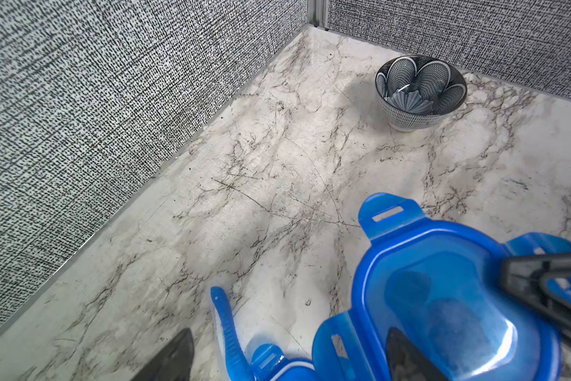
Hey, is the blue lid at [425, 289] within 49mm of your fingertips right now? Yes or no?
no
